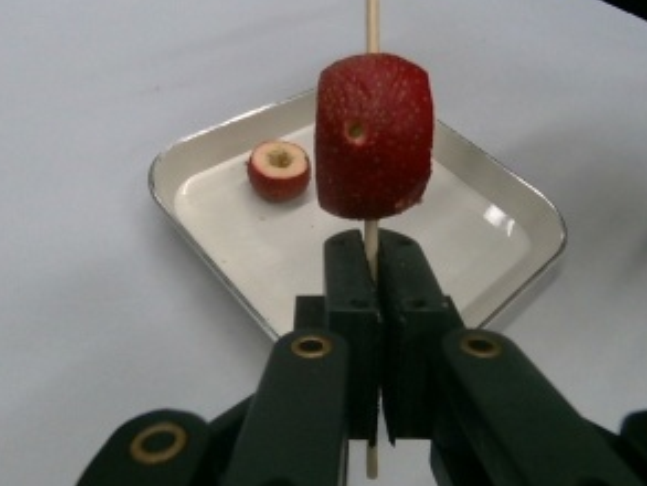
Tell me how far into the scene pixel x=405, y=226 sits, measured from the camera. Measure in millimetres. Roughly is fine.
229

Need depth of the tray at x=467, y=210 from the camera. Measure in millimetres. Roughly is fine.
241

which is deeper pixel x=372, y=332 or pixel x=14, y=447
pixel x=14, y=447

